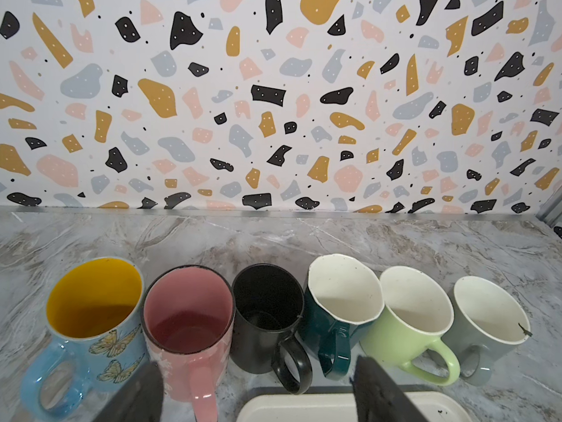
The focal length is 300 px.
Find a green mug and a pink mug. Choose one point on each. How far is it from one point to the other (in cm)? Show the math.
Green mug: at (417, 333), depth ≈ 31.4 cm
Pink mug: at (189, 307), depth ≈ 34.6 cm
Offset in the image plane ≈ 24.4 cm
Depth offset = 34.6 − 31.4 = 3.2 cm
Total distance = √(offset in the image plane² + depth offset²) = √(24.4² + 3.2²) = 24.6 cm
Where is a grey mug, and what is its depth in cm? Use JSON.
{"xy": [480, 301], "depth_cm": 38.3}
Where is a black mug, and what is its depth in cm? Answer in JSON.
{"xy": [267, 289], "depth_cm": 37.8}
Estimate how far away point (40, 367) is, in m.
0.247
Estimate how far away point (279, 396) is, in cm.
33.7
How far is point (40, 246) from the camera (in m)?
0.451
